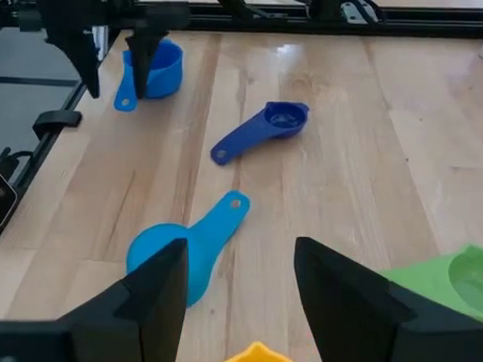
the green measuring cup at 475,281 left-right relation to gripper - right
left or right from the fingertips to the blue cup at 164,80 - left
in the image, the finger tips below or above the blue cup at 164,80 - below
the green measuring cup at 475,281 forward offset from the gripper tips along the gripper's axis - 13.4 centimeters
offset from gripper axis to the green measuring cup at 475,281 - 20.5 centimeters to the right, then 10.5 centimeters down
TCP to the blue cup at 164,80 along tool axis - 37.7 centimeters
